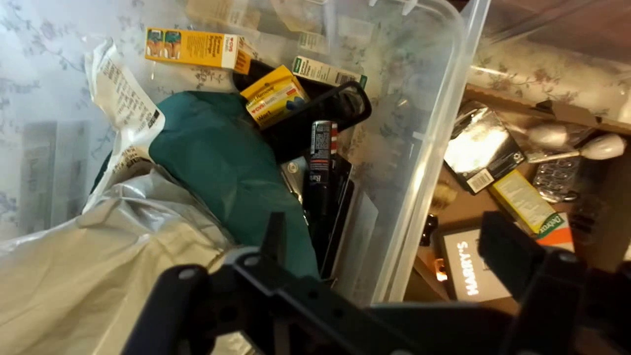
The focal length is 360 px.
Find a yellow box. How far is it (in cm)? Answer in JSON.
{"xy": [273, 95], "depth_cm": 51.3}
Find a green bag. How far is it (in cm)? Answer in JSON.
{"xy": [217, 162], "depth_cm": 31.0}
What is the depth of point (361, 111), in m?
0.502
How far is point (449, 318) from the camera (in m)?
0.091
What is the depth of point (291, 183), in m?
0.515
